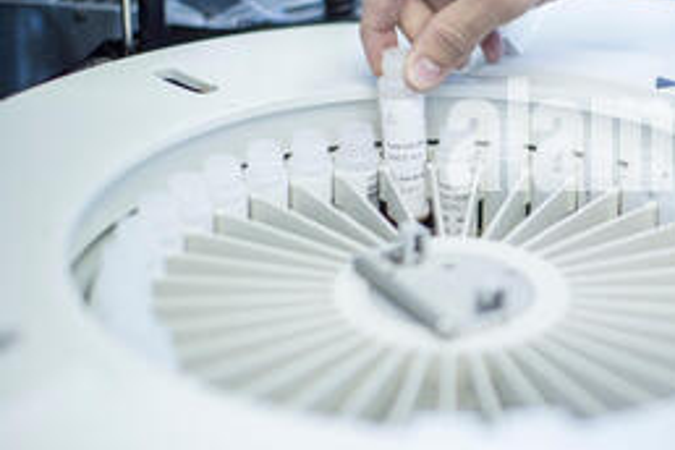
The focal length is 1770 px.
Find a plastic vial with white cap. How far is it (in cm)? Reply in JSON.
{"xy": [404, 134], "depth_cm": 73.9}
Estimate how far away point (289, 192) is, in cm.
73.4
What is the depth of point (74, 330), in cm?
58.4
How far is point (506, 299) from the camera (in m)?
0.659
